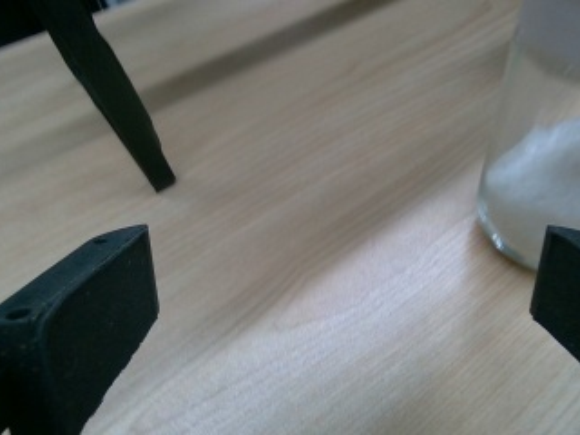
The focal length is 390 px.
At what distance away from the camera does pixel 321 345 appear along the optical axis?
14.2cm

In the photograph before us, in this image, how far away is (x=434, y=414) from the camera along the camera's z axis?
0.394 ft

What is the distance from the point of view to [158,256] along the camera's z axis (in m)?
0.185

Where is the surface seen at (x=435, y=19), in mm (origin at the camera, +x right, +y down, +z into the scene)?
(113, -153, 299)

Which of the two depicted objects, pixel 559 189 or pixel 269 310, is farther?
pixel 269 310

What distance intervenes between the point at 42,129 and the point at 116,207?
127 mm

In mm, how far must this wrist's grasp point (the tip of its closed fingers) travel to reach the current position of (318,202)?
78

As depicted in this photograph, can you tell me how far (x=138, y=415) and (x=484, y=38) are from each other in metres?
0.298

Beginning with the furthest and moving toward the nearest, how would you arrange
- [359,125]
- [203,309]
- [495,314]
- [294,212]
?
[359,125] → [294,212] → [203,309] → [495,314]

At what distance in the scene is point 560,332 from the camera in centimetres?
8.1

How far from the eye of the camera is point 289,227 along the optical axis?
182 mm

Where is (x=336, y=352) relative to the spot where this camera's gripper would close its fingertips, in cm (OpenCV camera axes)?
(0.3, 4.0, 2.6)

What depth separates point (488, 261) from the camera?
15.1 cm

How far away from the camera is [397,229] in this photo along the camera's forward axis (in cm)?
17.1

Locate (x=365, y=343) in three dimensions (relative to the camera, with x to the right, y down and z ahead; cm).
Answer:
(2.7, 4.5, 13.9)

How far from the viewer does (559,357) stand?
0.405ft

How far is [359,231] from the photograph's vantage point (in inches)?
6.83

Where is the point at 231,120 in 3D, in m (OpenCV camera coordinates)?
(-0.037, -0.062, 0.253)

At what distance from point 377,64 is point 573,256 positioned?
222 mm

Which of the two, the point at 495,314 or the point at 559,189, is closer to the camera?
the point at 559,189

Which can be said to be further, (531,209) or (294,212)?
(294,212)

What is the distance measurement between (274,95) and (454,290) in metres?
0.176

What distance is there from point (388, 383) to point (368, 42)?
0.818 ft

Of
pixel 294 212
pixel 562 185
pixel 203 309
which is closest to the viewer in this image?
pixel 562 185

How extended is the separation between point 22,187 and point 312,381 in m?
0.214

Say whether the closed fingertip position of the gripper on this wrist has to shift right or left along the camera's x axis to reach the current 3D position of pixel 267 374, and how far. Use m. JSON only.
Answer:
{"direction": "left", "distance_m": 0.021}

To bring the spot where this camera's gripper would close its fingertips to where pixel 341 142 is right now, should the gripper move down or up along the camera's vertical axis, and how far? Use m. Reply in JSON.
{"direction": "up", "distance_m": 0.049}
